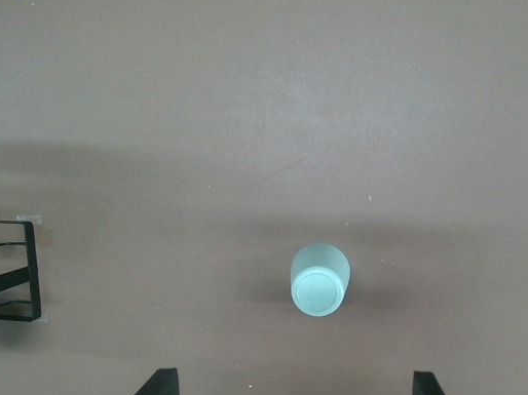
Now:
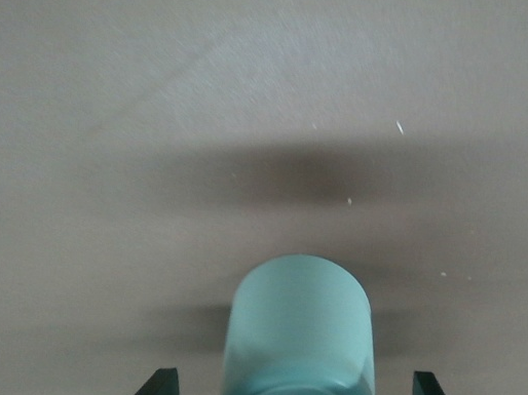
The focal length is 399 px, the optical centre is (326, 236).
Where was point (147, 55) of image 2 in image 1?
[277, 160]
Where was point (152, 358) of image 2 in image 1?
[251, 280]
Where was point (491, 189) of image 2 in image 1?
[402, 226]
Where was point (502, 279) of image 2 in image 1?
[405, 265]
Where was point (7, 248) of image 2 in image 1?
[206, 224]
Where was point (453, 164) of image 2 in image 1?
[387, 214]
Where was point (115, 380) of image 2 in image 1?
[233, 287]
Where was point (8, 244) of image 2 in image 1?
[207, 222]
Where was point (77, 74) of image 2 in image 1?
[250, 163]
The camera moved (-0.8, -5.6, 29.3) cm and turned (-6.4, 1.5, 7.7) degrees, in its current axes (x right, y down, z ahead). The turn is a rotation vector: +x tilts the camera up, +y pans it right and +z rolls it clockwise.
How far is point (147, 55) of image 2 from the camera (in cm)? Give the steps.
In image 1: (277, 160)
Lens distortion: small
With the camera's turn undone = (277, 160) rotated by (6.4, -1.5, -7.7) degrees = (252, 121)
Parallax in x = 252 - 147 = 105 px
Pixels from centre = 252 - 326 = -74 px
Depth = (focal length * move right - pixels from centre * move ahead) / parallax = (399 * (-0.8) - (-74) * 29.3) / 105 = (-319.2 - (-2168.2)) / 105 = 1849 / 105 = 17.6 cm
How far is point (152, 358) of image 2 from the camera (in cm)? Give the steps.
In image 1: (251, 280)
Lens distortion: small
With the camera's turn undone = (251, 280) rotated by (6.4, -1.5, -7.7) degrees = (244, 246)
Parallax in y = 246 - 358 = -112 px
Pixels from centre = 246 - 236 = 10 px
Depth = (focal length * move down - pixels from centre * move ahead) / parallax = (399 * (-5.6) - 10 * 29.3) / (-112) = (-2234.4 - 293) / (-112) = -2527.4 / (-112) = 22.6 cm
